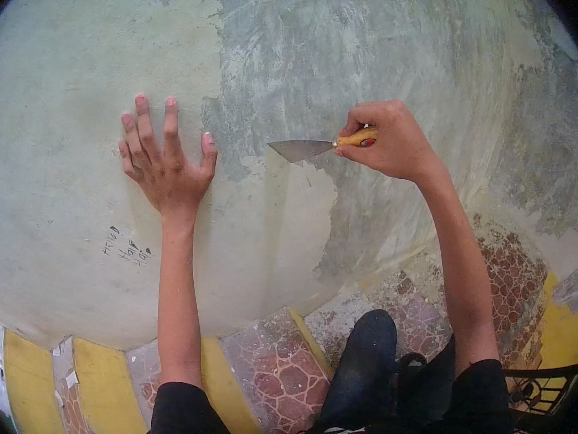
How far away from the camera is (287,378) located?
0.591 metres

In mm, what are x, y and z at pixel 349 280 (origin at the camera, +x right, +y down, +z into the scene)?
(260, 269, 901)

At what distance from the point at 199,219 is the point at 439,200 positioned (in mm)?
347

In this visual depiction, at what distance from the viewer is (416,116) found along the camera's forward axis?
0.432 m

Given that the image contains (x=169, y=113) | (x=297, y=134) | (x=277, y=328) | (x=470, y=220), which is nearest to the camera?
(x=169, y=113)

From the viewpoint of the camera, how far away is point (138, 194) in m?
0.262

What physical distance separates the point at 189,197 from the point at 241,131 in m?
0.114

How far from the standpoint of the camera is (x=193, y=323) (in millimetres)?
286

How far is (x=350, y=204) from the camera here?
0.523 metres

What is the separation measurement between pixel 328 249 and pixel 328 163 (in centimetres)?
29.5

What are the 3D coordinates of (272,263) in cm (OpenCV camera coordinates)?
(-4.0, 11.4, 53.7)

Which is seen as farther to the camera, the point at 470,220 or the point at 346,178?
the point at 470,220

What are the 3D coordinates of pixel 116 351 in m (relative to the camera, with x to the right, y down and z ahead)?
(-0.600, 0.481, 0.491)

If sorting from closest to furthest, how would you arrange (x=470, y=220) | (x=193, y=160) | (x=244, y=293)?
(x=193, y=160)
(x=244, y=293)
(x=470, y=220)

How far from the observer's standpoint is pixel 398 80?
343 millimetres

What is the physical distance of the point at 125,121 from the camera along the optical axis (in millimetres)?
187

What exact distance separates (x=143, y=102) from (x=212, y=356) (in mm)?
764

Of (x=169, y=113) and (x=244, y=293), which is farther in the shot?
(x=244, y=293)

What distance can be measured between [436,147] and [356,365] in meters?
0.674

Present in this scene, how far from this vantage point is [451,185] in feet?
0.674

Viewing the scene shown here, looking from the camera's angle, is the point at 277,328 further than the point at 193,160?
Yes

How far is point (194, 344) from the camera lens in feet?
0.917

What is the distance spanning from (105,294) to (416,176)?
0.590m
